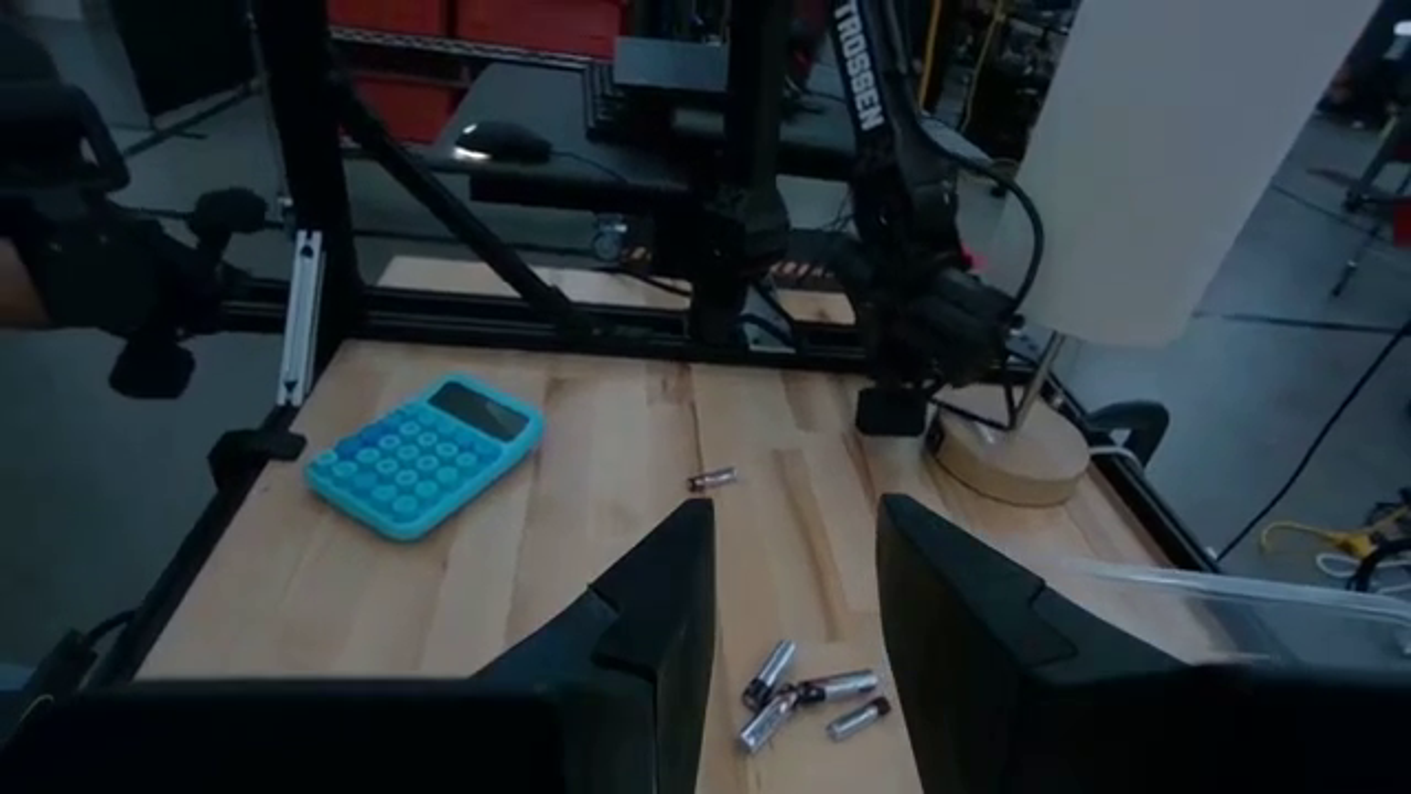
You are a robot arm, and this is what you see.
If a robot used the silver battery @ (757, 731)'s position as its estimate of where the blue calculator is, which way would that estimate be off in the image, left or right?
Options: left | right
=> right
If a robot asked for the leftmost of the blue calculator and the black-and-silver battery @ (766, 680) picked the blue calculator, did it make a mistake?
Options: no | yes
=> no
